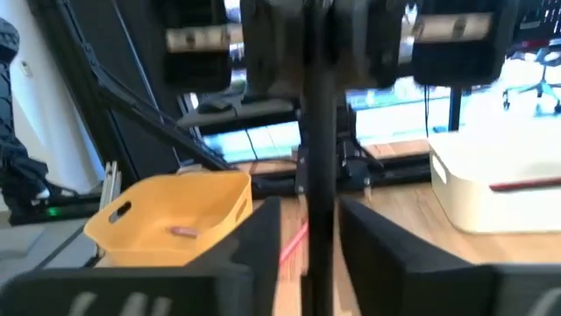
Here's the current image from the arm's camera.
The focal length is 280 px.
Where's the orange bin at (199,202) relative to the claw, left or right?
left
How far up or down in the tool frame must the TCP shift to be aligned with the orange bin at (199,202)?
down: 6.6 in
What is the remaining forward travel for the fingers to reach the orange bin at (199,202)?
11.9 in
